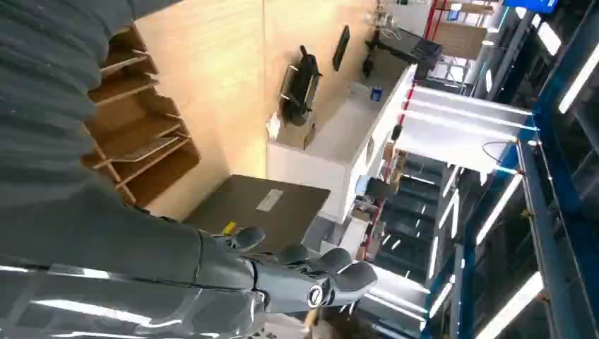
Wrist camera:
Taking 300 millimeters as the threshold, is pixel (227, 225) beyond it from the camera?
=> Yes
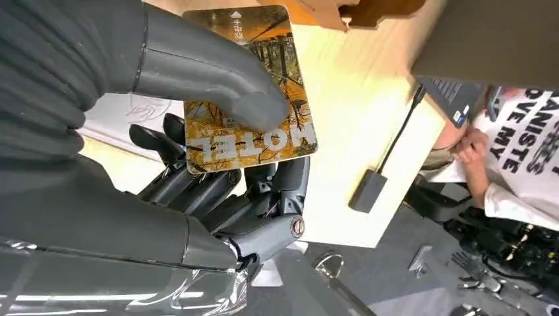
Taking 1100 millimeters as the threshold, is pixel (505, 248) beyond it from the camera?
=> Yes
